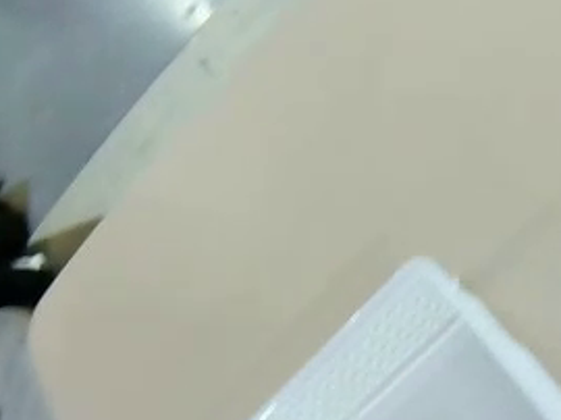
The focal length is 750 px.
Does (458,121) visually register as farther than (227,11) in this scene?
No

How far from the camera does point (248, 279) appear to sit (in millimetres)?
517

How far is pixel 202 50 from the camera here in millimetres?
1826

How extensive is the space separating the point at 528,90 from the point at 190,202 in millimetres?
263

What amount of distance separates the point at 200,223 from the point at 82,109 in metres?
1.610

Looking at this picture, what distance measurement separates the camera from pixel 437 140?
0.457 metres

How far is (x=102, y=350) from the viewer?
58.8 cm

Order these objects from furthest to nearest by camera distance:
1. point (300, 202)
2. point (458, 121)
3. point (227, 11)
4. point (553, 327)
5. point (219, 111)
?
point (227, 11) > point (219, 111) > point (300, 202) > point (458, 121) > point (553, 327)

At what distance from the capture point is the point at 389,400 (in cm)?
43.6

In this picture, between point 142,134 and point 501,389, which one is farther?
point 142,134

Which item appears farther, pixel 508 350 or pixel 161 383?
pixel 161 383

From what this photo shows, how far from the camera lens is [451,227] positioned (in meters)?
0.438

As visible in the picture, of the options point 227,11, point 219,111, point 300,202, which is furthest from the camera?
point 227,11

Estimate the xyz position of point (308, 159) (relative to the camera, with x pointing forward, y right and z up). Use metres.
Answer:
(0.510, 0.019, 0.035)

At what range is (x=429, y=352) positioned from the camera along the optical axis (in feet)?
1.405

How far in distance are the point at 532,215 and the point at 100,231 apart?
1.182 feet

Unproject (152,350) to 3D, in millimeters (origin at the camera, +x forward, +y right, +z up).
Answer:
(556, -98, -104)

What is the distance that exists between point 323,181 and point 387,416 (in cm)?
16.0

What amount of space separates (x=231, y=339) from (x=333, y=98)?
0.589 feet

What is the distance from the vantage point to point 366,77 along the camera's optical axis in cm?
49.9

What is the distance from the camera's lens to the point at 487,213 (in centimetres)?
42.7

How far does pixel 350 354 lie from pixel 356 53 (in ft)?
0.713

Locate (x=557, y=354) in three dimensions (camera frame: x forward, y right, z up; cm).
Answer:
(38.3, 15.0, -7.8)
